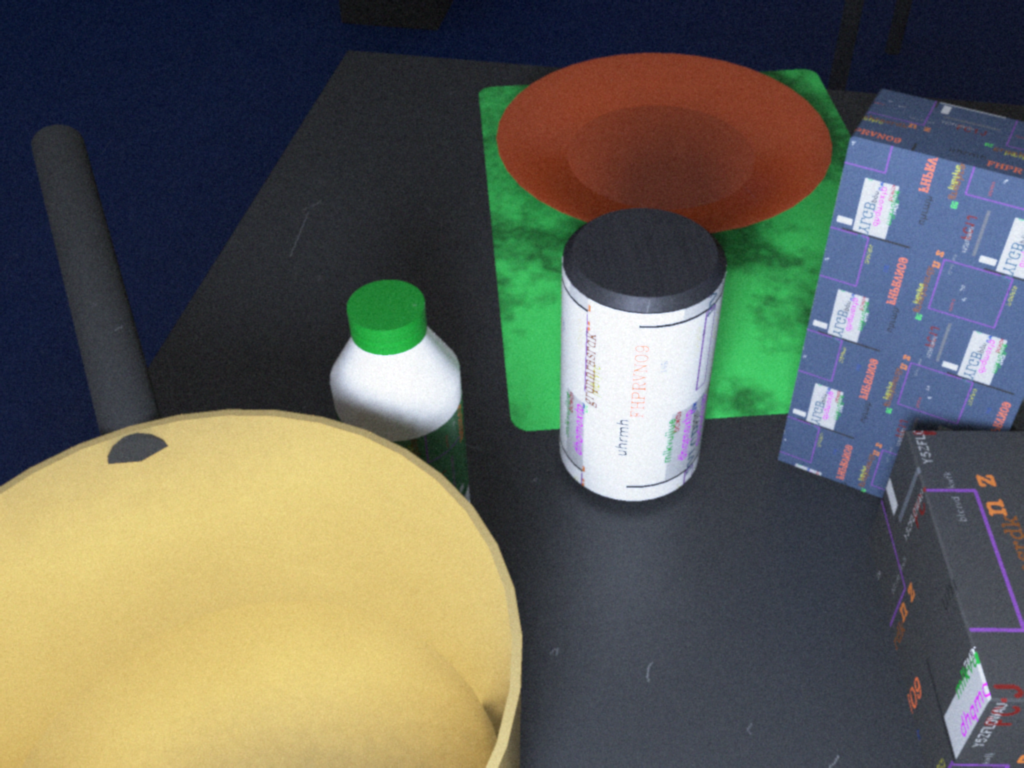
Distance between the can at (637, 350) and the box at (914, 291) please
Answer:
108 mm
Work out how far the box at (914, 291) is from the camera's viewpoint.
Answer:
423 mm
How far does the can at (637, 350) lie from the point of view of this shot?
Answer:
433 mm
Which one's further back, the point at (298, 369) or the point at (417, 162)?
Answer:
the point at (417, 162)
